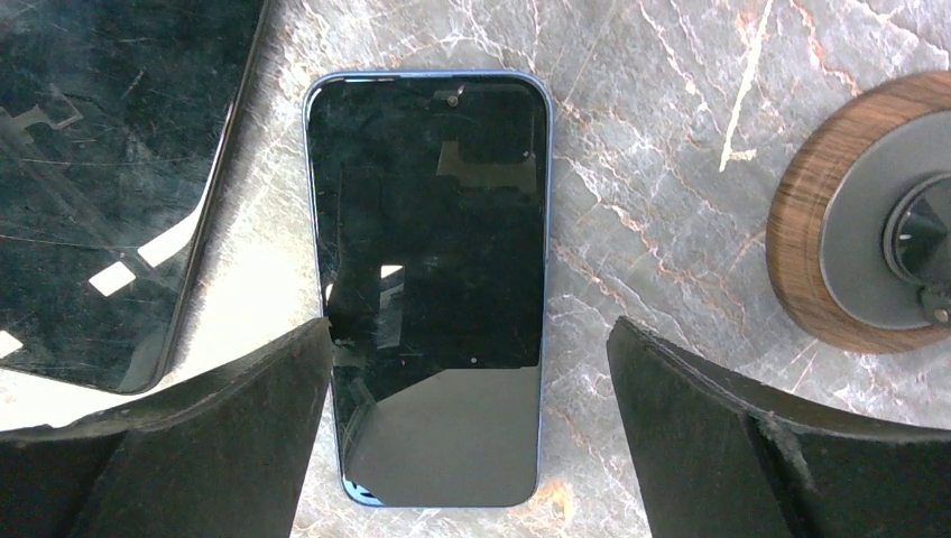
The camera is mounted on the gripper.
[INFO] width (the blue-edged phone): 0.070 m
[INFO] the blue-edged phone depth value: 0.144 m
